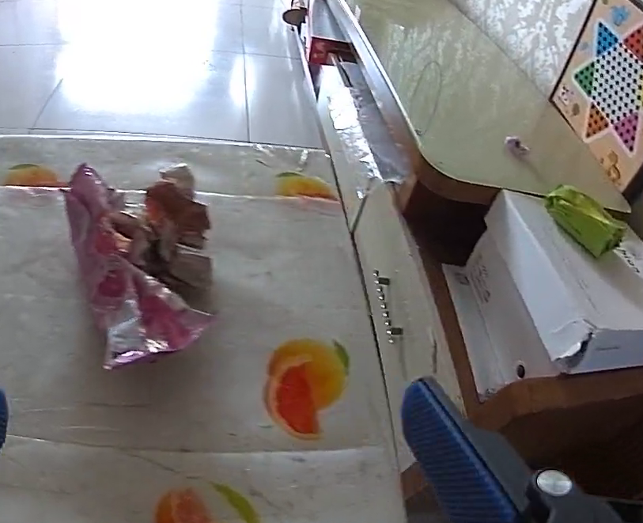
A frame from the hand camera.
The depth at pixel (x=364, y=360) is 312 mm.
Seen from the camera, pixel (x=376, y=92) lies at a depth of 789 mm.
The depth of pixel (x=107, y=479) is 220 mm.
